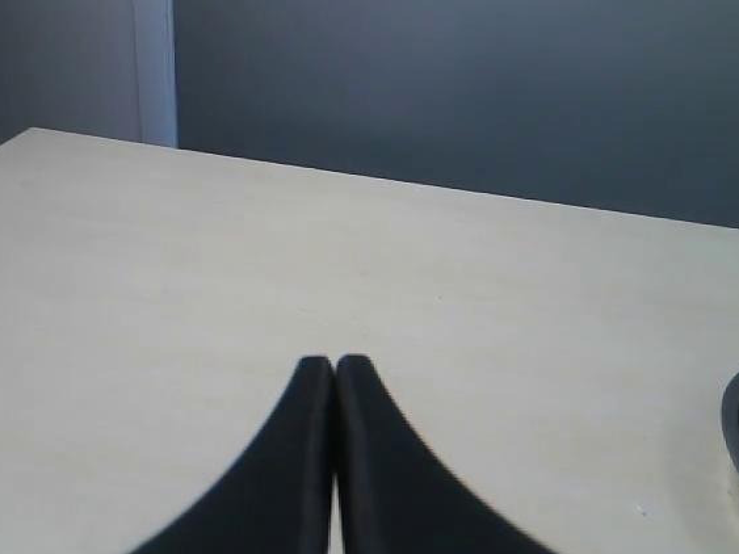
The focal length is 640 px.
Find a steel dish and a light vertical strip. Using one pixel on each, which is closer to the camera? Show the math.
Steel dish: pixel (738, 422), depth ≈ 34.3 cm
Light vertical strip: pixel (154, 46), depth ≈ 88.3 cm
Compare the depths: 34.3 < 88.3
Answer: steel dish
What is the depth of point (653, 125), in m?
0.909
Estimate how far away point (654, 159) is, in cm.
93.0
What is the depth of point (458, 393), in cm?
42.0
